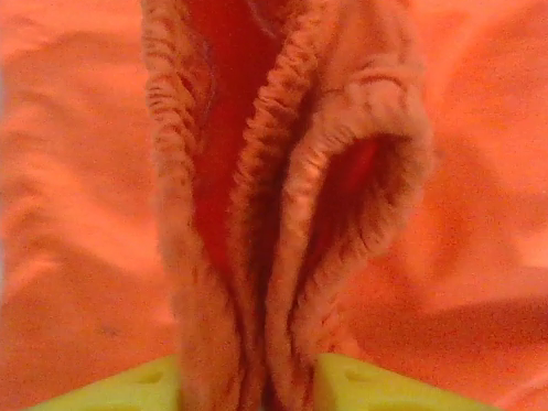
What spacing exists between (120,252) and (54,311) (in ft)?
0.13

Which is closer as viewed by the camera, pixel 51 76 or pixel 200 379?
pixel 200 379

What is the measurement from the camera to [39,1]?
16.0 centimetres

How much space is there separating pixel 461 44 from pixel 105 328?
0.19 meters

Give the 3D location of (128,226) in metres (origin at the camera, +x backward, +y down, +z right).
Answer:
(-0.183, 0.009, -0.063)

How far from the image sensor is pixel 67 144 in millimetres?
173

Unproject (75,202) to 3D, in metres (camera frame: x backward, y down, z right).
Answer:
(-0.177, -0.001, -0.083)

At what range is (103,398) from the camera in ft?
0.23

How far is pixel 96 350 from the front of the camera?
18.5 cm

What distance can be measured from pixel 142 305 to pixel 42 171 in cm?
7.1

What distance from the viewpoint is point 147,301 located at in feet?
0.61

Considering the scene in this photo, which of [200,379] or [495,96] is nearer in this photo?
[200,379]

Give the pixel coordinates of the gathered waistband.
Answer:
(274, 202)

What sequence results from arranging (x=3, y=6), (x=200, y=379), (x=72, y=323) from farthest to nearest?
(x=72, y=323)
(x=3, y=6)
(x=200, y=379)

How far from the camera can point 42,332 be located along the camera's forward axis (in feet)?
0.60

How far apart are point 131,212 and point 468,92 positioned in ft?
0.49

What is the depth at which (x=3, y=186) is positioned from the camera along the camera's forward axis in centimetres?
17.3

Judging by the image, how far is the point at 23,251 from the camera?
0.18m
